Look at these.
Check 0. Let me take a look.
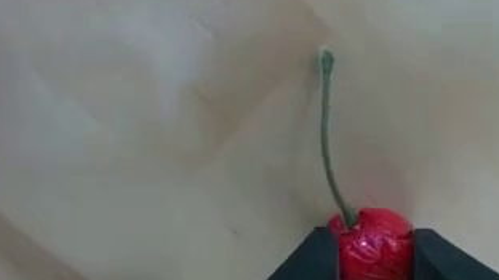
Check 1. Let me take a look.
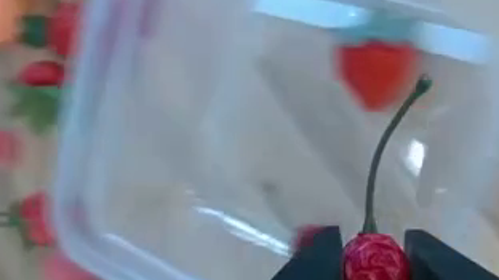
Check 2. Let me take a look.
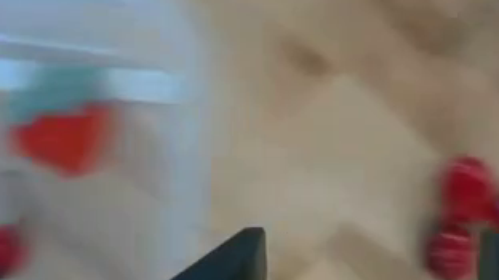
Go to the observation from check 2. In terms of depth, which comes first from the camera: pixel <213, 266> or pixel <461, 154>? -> Pixel <213, 266> is nearer the lens.
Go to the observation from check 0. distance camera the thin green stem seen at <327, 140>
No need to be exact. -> That's 12 cm.
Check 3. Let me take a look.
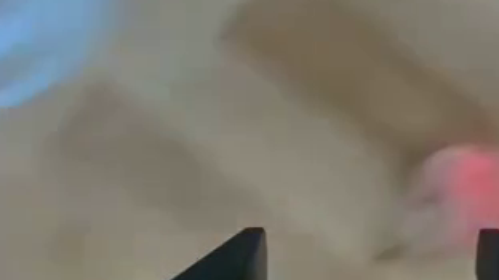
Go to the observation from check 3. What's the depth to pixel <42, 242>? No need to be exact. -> Around 18 cm.
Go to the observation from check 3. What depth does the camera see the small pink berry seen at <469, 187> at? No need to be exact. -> Around 13 cm.
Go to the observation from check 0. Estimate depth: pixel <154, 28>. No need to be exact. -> About 11 cm.
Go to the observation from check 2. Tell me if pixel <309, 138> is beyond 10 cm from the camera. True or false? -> true
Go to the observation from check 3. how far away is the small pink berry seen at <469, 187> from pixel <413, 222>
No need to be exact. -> They're about 2 cm apart.
